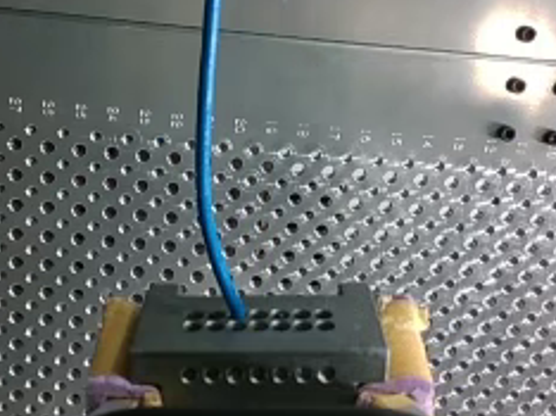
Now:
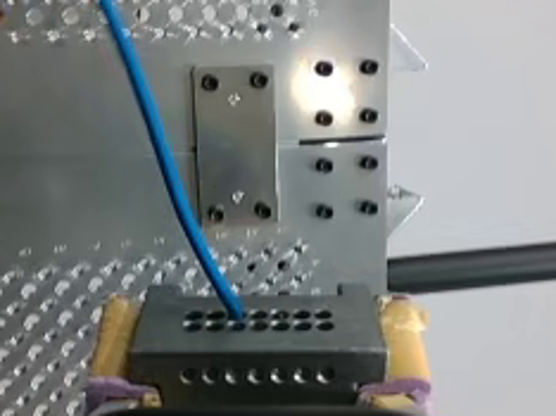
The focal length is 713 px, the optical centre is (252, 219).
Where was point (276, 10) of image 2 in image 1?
out of view
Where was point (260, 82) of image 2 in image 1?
out of view
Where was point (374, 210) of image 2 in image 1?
out of view
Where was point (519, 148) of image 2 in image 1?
out of view
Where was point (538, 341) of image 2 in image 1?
out of view
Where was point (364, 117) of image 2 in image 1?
out of view
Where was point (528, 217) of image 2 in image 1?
out of view
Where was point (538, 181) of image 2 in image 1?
out of view
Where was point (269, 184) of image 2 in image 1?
out of view
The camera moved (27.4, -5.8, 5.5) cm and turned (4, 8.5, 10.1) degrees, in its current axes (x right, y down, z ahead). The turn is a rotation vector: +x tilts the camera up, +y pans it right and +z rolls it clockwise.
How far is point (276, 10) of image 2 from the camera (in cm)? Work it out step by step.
In image 1: out of view, so can't triangulate
Depth ≈ 43.6 cm
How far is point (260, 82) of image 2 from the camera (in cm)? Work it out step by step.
In image 1: out of view, so can't triangulate
Depth ≈ 43.8 cm
